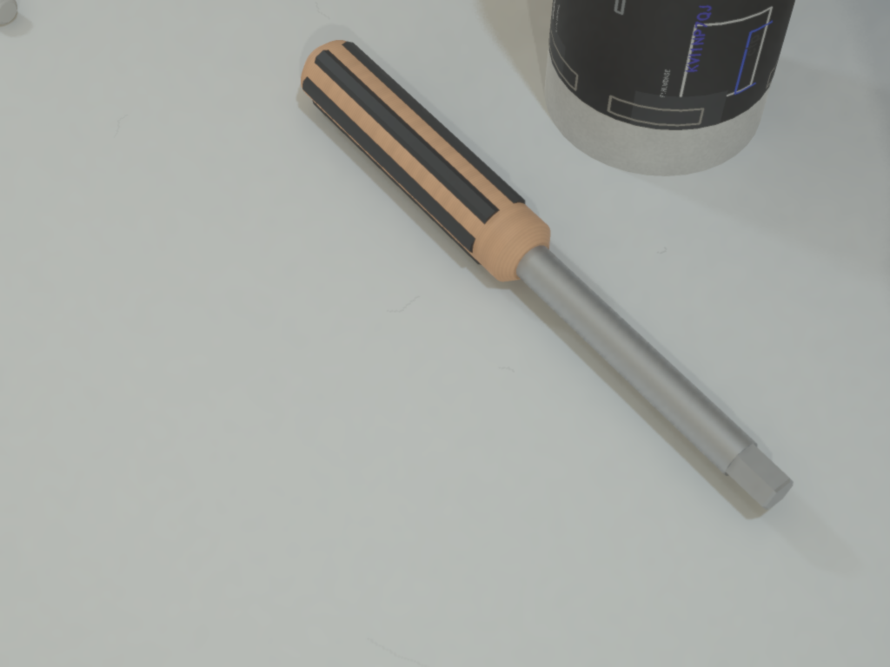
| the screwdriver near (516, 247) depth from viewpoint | 27.9 centimeters. |
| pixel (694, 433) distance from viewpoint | 25.7 centimeters. |
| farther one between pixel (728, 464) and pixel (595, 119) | Pixel (595, 119). |
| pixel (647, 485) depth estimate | 26.2 centimeters. |
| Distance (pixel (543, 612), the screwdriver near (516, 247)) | 7.7 centimeters. |
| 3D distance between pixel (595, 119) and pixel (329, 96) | 6.1 centimeters. |
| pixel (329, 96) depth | 30.7 centimeters. |
